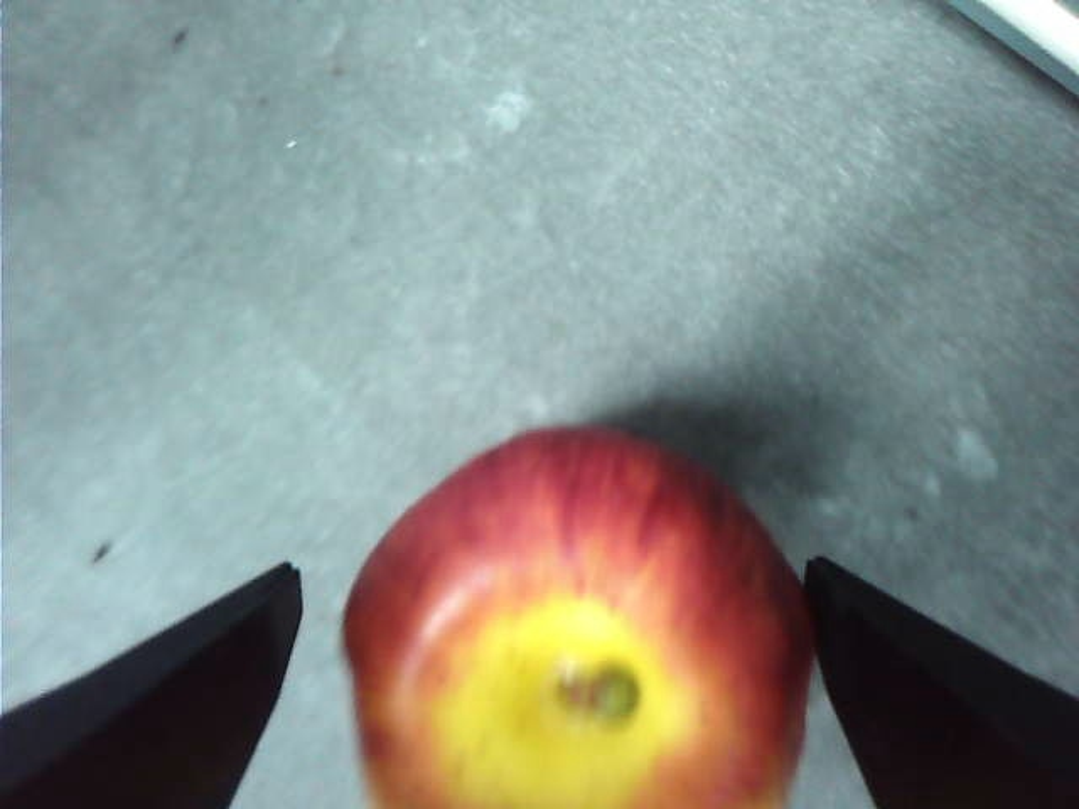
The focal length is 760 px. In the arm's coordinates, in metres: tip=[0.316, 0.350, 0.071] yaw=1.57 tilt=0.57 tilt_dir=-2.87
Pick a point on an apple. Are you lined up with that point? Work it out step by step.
Apple: at (579, 632)
Spot straight below the gripper: (559, 584)
Error right in the image ≈ 0.007 m
Error up in the image ≈ -0.004 m
Image right, in the arm's axes = (cos(yaw), sin(yaw)) = (cos(1.57), sin(1.57)) = (0.001, 1.000)
Image up, in the arm's axes = (-sin(yaw), cos(yaw)) = (-1.000, 0.001)
Move = error right * image right + error up * image up = 0.007 * (0.001, 1.000) + (-0.004) * (-1.000, 0.001) = (0.004, 0.007) m
Goal = tip + move = (0.316, 0.350) + (0.004, 0.007) = (0.320, 0.357) m
Distance to move = sqrt(0.004^2 + 0.007^2) = 0.008 m
Lined up (within 0.02 m)? 0.008 < 0.02, so yes
